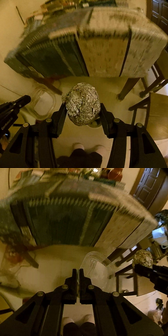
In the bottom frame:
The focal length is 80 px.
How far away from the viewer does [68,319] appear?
504 millimetres

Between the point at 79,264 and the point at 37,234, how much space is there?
60.2cm

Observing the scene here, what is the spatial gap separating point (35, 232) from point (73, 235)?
0.139 metres

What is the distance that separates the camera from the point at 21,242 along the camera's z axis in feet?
0.893

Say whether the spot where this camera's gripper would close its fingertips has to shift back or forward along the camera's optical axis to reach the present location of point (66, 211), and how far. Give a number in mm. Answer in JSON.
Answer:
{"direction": "forward", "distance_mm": 58}

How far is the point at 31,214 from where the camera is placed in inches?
6.69

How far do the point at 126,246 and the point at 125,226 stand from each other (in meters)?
0.169

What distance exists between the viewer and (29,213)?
0.167m

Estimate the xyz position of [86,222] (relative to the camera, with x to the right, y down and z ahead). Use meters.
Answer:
(0.007, -0.089, 0.229)

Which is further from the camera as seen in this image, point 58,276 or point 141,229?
point 58,276

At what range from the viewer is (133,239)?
0.322 metres

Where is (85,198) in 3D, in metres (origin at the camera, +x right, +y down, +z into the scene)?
(0.005, -0.128, 0.160)

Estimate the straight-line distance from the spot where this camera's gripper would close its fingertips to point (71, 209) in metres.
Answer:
0.155

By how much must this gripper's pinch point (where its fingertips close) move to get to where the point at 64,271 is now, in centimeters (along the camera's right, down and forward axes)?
(-18.2, 15.1, 61.0)

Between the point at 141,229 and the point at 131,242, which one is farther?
the point at 131,242

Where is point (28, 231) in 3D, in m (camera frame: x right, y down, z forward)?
(-0.195, -0.075, 0.224)

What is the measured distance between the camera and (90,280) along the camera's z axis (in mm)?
99

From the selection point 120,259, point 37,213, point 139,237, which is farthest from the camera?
point 120,259

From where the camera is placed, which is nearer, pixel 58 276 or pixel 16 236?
pixel 16 236

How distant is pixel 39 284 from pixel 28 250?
38.2 cm

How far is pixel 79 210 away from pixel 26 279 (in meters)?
0.781

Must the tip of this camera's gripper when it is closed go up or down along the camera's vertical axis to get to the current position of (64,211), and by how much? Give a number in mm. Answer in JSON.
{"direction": "up", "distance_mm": 140}

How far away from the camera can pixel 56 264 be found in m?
0.754

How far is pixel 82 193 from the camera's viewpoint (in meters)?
0.157

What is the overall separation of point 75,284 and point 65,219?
0.610 feet

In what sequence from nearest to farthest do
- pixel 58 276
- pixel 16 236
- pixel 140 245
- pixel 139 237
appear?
pixel 16 236 < pixel 139 237 < pixel 140 245 < pixel 58 276

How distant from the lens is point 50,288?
2.065 feet
